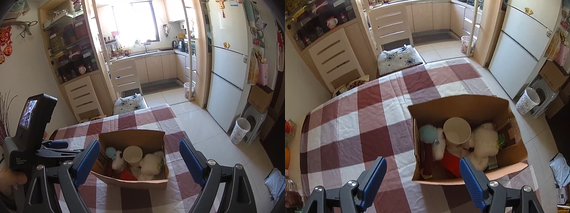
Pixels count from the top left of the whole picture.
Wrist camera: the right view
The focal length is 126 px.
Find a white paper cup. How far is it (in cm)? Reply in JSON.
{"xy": [457, 130], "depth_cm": 31.4}
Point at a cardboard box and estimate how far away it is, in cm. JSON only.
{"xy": [503, 107], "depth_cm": 24.6}
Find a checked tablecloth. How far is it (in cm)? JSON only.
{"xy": [353, 126], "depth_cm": 41.0}
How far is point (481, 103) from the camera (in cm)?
26.0
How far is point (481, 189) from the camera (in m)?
0.068
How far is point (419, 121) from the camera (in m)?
0.285
